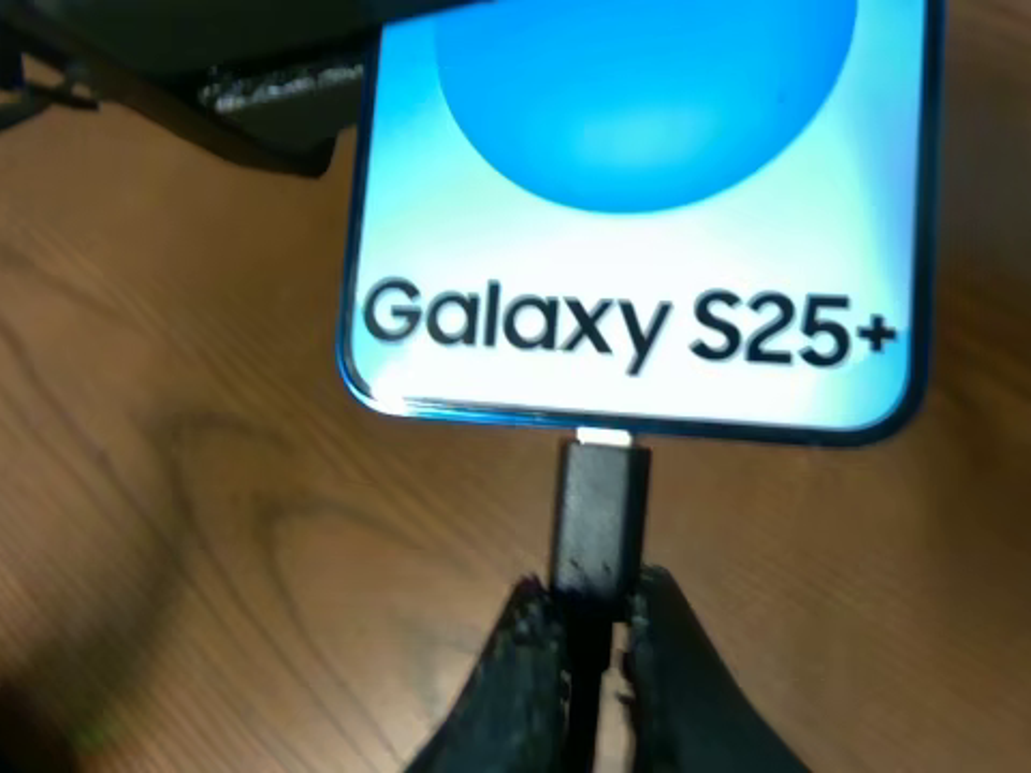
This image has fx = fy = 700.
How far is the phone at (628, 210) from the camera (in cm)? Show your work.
True span ≈ 6.9 cm
Opposite edges: (352, 198), (932, 224)
Span in pixels = sqrt((932 - 352)^2 + (224 - 198)^2) = 581 px
Depth = focal length * true span / span in pixels = 700 * 6.9 / 581 = 8.3 cm
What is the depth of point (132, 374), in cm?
40.7
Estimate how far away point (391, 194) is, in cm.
8.8
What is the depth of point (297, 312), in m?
0.396
